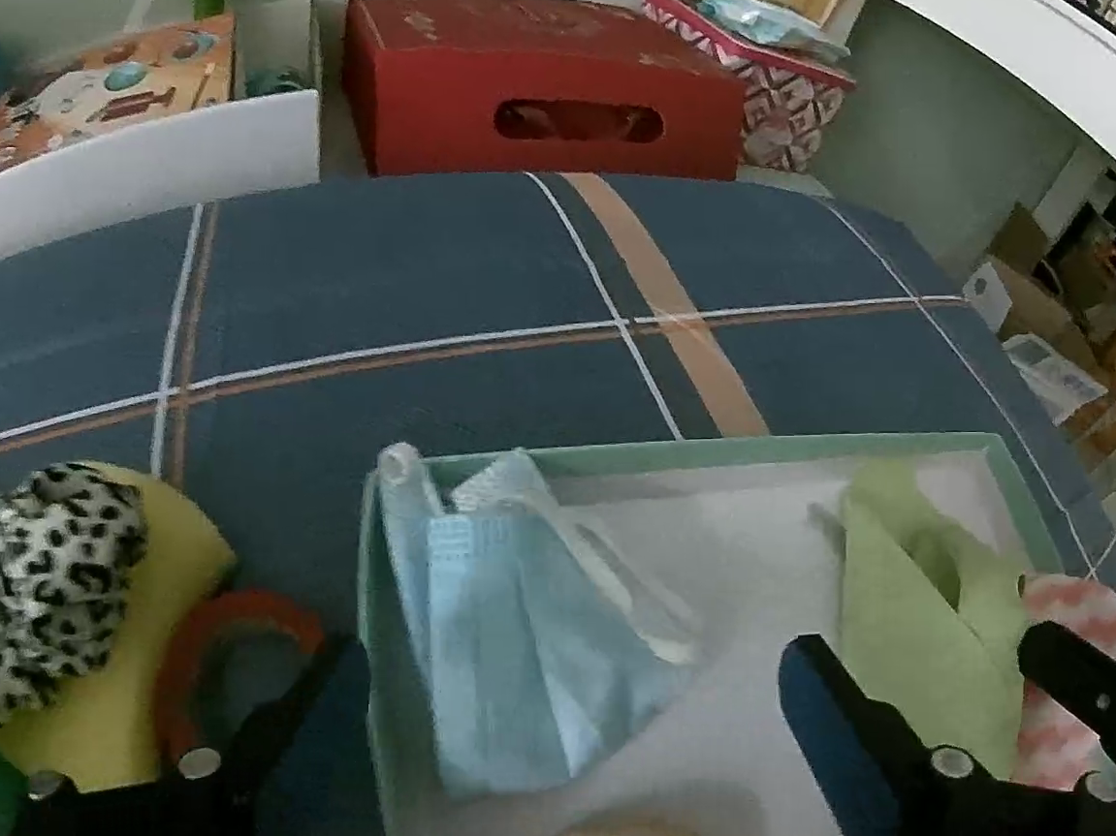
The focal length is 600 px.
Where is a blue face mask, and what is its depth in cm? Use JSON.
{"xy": [515, 649], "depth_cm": 14.8}
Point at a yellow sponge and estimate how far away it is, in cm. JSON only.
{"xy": [184, 563], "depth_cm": 14.3}
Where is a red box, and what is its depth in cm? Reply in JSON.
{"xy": [533, 77], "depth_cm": 37.8}
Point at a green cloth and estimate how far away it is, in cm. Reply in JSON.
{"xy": [911, 621], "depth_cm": 17.9}
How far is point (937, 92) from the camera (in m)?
0.783
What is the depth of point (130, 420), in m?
0.188
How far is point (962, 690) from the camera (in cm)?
15.7
